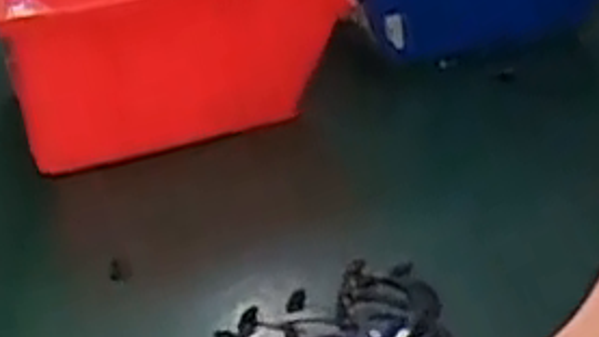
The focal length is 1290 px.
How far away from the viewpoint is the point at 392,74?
20.46 inches

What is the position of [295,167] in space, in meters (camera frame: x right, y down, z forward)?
(-0.002, 0.000, 0.509)

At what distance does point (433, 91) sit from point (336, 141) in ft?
0.155

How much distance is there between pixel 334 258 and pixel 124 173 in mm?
108

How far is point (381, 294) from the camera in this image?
1.267ft

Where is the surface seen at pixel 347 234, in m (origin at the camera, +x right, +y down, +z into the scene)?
(0.020, 0.027, 0.540)

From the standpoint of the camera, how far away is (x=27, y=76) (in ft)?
1.533

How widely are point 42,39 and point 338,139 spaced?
127 mm

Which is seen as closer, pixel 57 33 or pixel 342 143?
pixel 57 33

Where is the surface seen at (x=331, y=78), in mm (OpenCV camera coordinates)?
(13, -35, 508)

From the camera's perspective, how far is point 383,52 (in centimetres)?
51.4

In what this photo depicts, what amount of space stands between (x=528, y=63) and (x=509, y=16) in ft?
0.075

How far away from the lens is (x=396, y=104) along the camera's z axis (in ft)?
1.713

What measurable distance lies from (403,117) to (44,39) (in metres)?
0.150

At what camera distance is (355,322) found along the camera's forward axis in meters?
0.374

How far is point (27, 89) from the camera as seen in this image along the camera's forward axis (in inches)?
18.63

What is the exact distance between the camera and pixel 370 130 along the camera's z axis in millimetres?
518

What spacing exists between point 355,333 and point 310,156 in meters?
0.152

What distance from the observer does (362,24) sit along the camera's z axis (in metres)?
0.502
